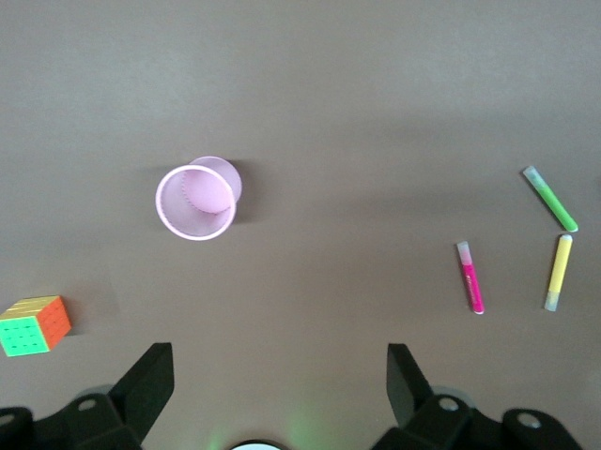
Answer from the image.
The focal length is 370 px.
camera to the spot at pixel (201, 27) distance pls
Around 446 mm

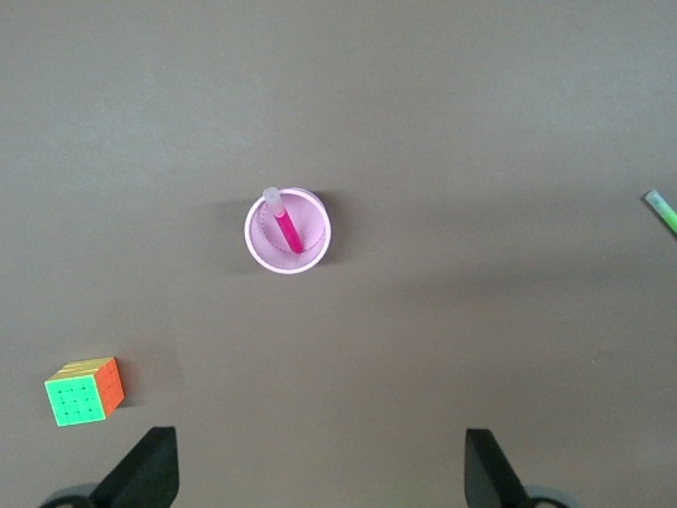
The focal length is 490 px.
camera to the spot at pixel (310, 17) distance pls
Around 573 mm

